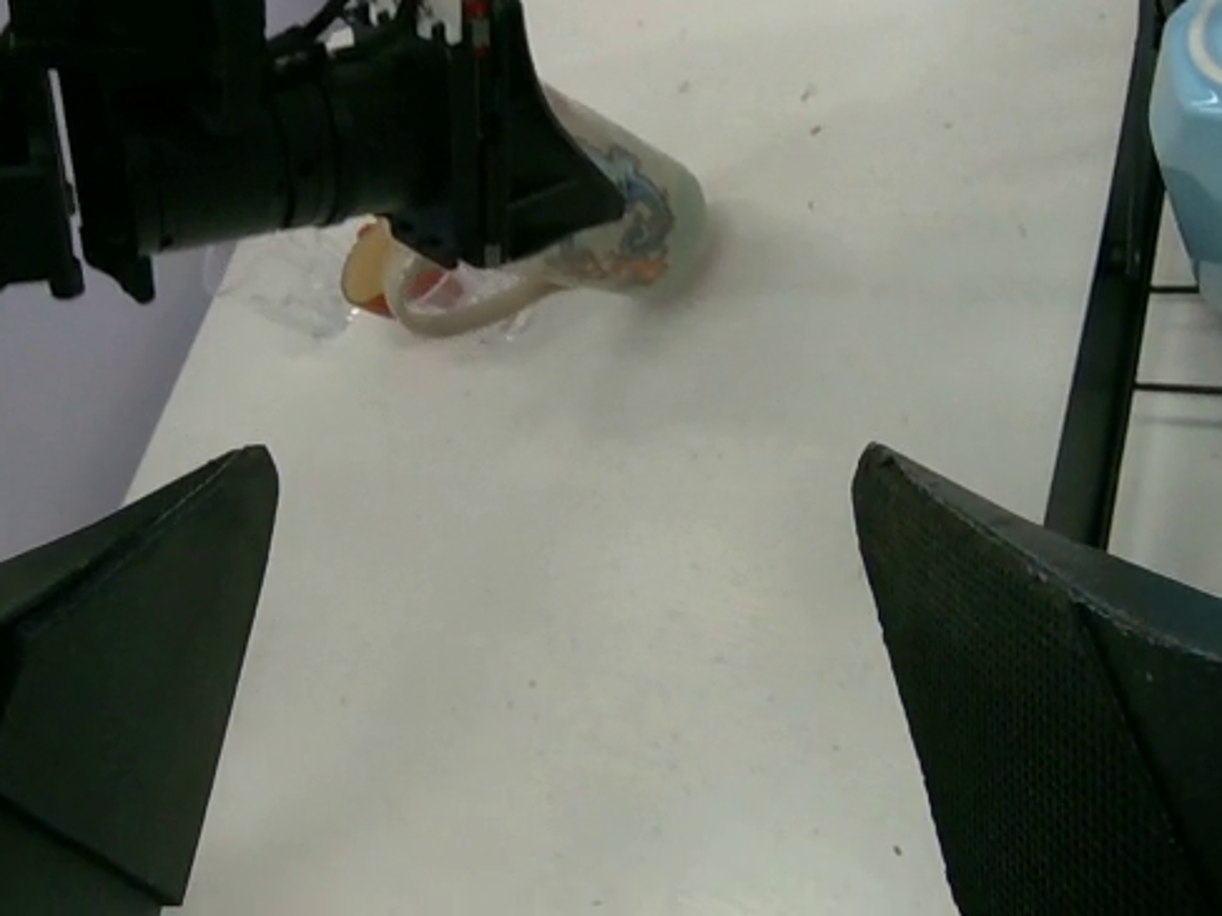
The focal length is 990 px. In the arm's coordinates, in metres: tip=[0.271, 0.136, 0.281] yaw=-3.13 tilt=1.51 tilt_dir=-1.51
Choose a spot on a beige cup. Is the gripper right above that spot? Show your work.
Beige cup: at (623, 214)
Spot straight below the gripper: (1067, 755)
Gap right in the image ≈ -0.091 m
Gap up in the image ≈ 0.208 m
Image right, in the arm's axes = (cos(yaw), sin(yaw)) = (cos(-3.13), sin(-3.13)) = (-1.000, -0.012)
Image up, in the arm's axes = (-sin(yaw), cos(yaw)) = (0.012, -1.000)
Move = gap right × image right + gap up × image up = -0.091 × (-1.000, -0.012) + 0.208 × (0.012, -1.000) = (0.093, -0.207) m
Goal = tip + move = (0.271, 0.136) + (0.093, -0.207) = (0.364, -0.071) m
Distance to move = √(0.093² + (-0.207)²) = 0.227 m
Lined up (within 0.02 m)? 0.227 ≥ 0.02, so no
